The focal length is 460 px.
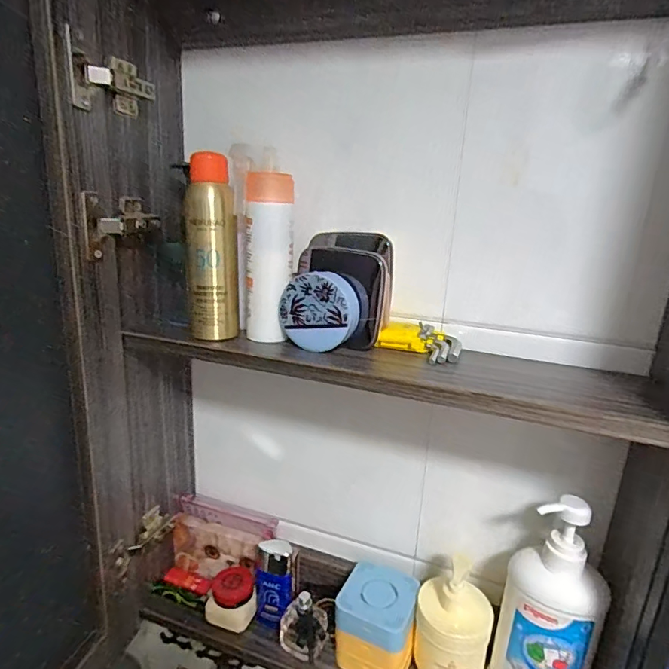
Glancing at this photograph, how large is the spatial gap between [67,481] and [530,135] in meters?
0.524

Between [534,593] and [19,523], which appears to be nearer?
[19,523]

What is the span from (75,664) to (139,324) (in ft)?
1.140

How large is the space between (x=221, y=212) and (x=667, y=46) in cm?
38.8

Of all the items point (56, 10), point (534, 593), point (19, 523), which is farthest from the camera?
point (534, 593)

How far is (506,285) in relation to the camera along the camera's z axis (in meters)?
0.456

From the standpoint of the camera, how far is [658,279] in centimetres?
40.0

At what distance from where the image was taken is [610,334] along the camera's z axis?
42.7 cm

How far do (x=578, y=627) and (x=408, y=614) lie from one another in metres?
0.163

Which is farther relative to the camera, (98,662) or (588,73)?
(98,662)

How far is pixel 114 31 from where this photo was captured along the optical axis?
405mm

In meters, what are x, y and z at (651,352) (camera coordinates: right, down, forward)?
(0.284, 0.016, 0.412)

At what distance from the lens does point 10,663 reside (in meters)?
0.389

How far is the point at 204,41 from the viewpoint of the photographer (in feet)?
1.539

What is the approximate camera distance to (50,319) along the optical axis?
1.202 ft

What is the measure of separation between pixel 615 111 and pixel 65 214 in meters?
0.462

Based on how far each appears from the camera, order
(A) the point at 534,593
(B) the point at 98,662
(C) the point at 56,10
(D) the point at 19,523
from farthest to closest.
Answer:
(B) the point at 98,662 → (A) the point at 534,593 → (D) the point at 19,523 → (C) the point at 56,10

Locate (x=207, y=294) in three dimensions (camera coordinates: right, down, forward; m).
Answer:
(-0.123, -0.038, 0.446)

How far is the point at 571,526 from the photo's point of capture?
16.70 inches

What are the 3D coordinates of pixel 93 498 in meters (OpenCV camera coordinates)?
(-0.242, 0.165, 0.460)

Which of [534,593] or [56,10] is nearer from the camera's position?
[56,10]

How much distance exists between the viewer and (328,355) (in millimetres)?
441

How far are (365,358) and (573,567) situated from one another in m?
0.269
